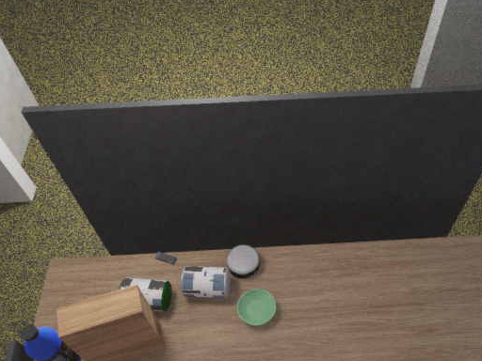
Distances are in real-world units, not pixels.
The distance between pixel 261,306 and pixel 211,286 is 5 inches.
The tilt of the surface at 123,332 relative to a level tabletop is 90°.
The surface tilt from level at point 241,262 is 0°.
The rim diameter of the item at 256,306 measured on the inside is 3 inches.
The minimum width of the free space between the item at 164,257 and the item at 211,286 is 2 inches.
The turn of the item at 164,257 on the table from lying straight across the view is 23°.
